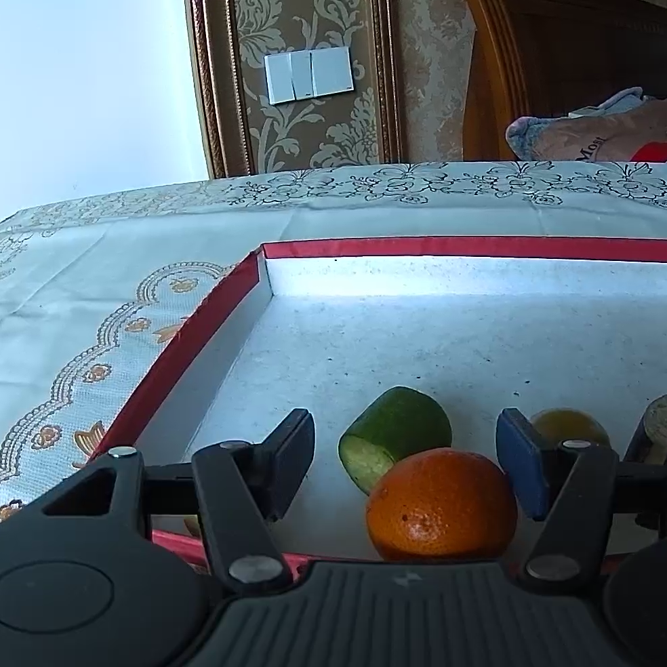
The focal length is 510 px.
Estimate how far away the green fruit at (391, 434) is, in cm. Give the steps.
True size ≈ 3.9 cm
Edges: (341, 463), (440, 406)
Size in the image = √((440 − 341)² + (463 − 406)²) = 114 px
Distance = focal length × true size ÷ size in the image = 510 × 3.9 ÷ 114 = 17.4 cm
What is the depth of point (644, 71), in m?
1.526
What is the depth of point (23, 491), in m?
0.169
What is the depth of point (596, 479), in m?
0.084
